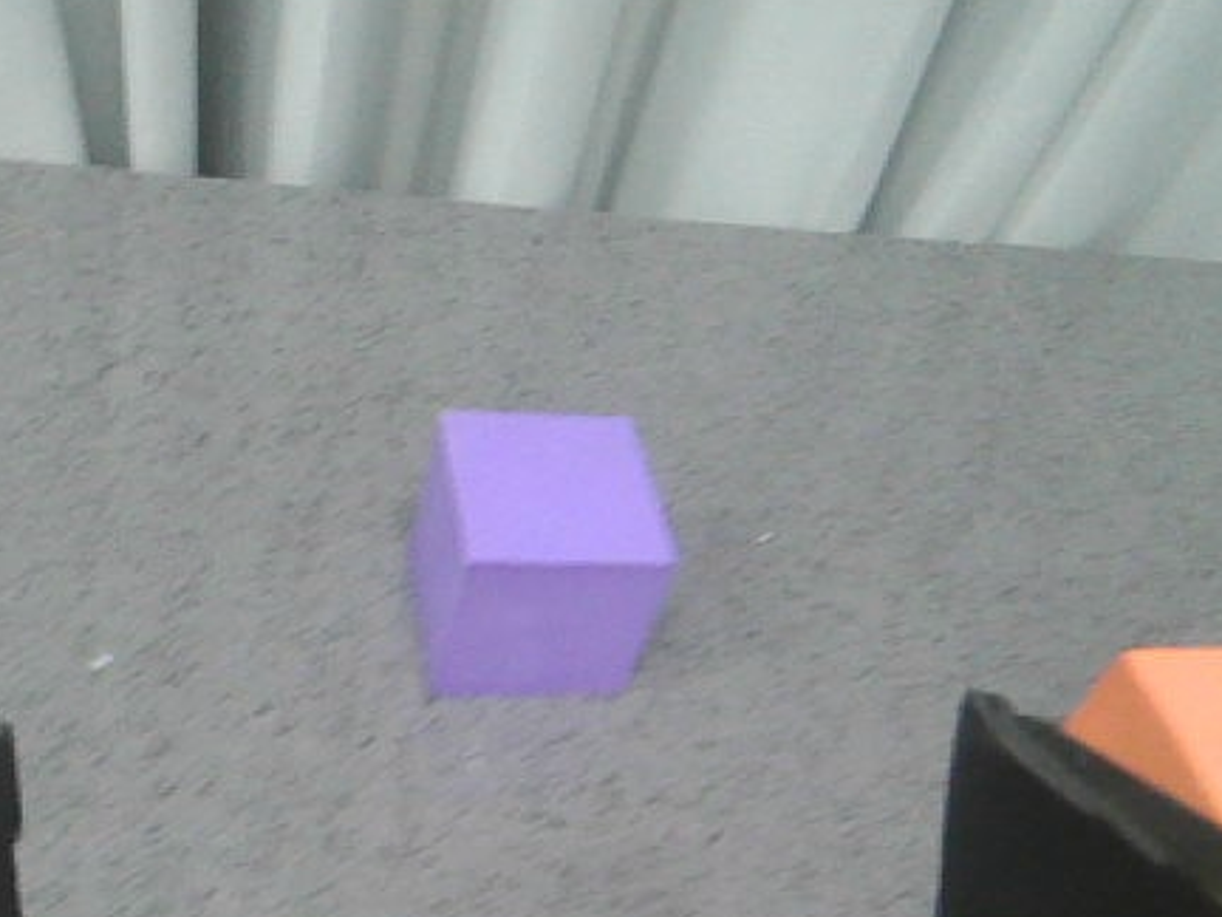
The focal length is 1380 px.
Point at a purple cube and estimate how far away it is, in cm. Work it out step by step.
Location: (541, 539)
Endpoints: (544, 414), (544, 691)
Size in the image = 691 - 414 = 277 px
Physical size ~ 8.3 cm
Distance = focal length * physical size / size in the image = 1380 * 8.3 / 277 = 41.4 cm
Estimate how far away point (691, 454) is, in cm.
51.0
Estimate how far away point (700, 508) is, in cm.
49.1
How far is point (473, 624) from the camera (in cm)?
38.8
